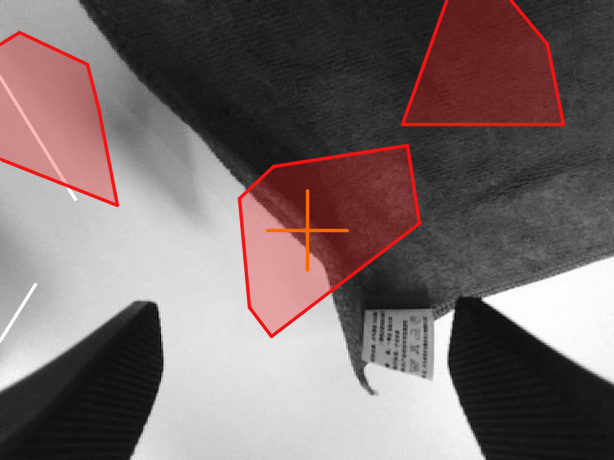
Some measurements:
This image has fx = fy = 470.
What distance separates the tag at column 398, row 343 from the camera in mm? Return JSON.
{"result_mm": 174}
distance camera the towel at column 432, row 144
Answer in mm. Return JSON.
{"result_mm": 153}
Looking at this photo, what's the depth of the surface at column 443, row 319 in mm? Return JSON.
{"result_mm": 197}
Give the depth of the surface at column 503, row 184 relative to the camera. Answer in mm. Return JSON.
{"result_mm": 162}
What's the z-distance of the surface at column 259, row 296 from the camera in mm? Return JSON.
{"result_mm": 187}
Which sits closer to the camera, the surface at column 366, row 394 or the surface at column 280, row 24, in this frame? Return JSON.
{"result": "surface at column 280, row 24"}
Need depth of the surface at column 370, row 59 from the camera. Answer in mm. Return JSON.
{"result_mm": 138}
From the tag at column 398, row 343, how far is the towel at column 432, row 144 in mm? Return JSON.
{"result_mm": 74}
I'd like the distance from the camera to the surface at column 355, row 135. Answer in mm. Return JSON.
{"result_mm": 150}
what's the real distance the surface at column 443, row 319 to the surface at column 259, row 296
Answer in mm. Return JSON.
{"result_mm": 77}
